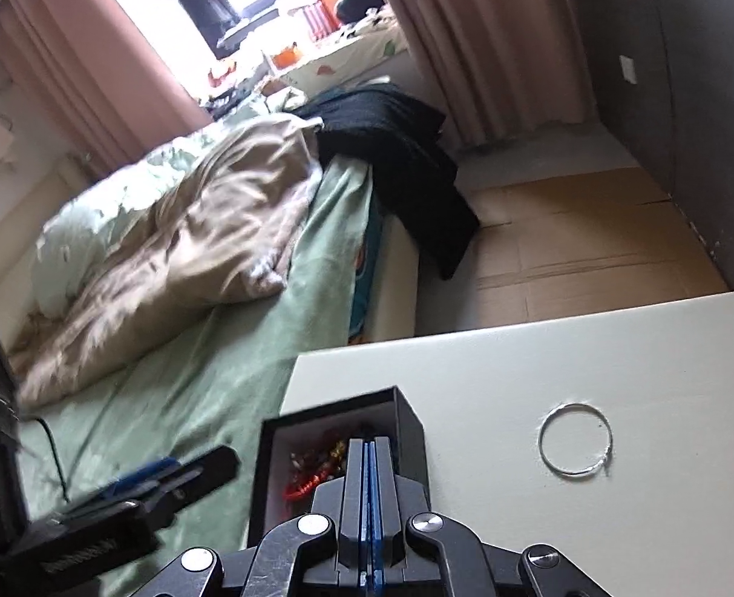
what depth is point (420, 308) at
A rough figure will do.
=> 100 cm.
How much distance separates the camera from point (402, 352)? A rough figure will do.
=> Looks like 32 cm.
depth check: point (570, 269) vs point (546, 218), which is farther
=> Point (546, 218) is farther.
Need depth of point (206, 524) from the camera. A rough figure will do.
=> 27 cm from the camera.
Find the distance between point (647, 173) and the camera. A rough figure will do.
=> Depth: 98 cm.
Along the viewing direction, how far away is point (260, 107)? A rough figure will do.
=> Depth: 117 cm.
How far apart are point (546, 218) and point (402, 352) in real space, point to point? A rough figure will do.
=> Approximately 93 cm.
